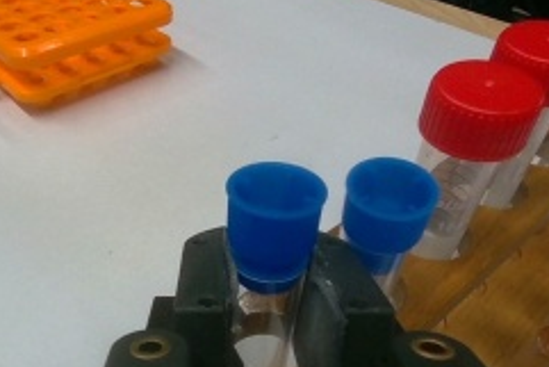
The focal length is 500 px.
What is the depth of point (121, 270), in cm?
23.8
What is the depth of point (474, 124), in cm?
9.1
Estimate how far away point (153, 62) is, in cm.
38.8
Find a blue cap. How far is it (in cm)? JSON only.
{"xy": [276, 192], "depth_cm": 8.4}
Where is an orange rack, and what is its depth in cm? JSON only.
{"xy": [55, 33], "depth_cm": 31.8}
